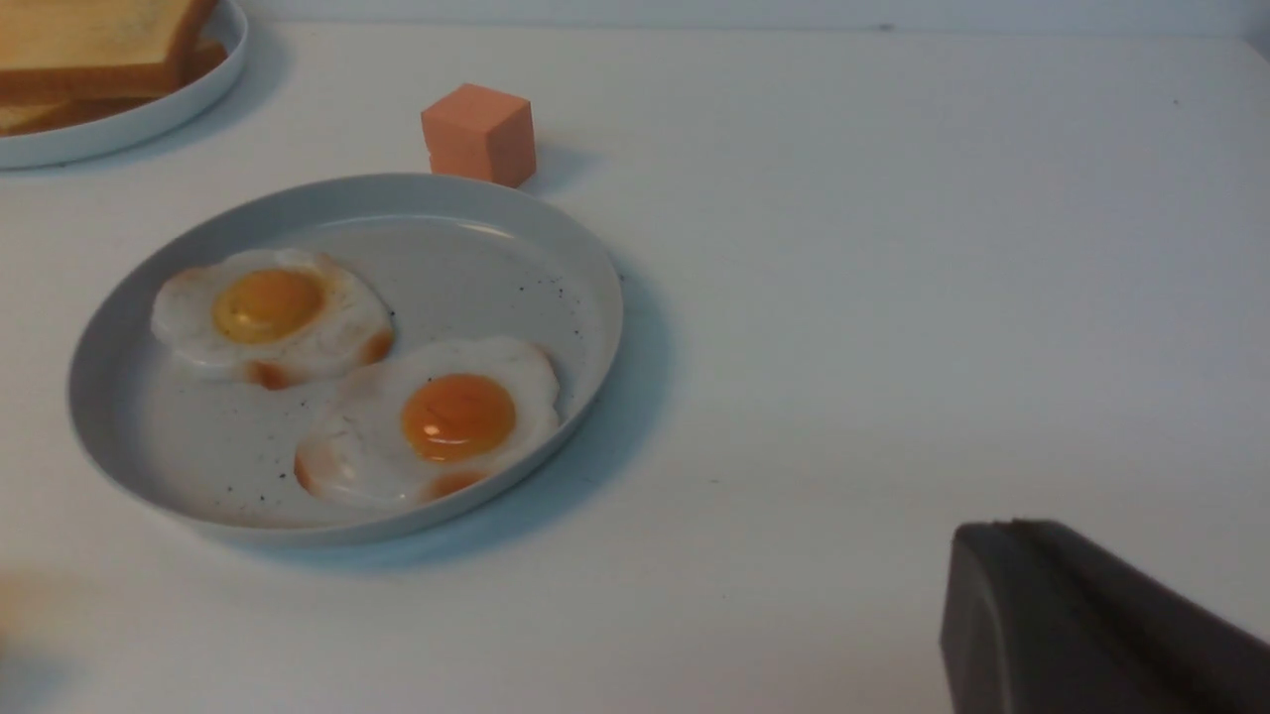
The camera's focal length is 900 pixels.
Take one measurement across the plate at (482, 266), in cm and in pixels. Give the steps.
True span ≈ 18.3 cm
Opposite edges: (70, 417), (621, 306)
Apparent span = √((621 - 70)² + (417 - 306)²) = 562 px
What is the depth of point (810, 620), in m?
0.257
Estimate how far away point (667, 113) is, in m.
0.469
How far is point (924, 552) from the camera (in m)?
0.273
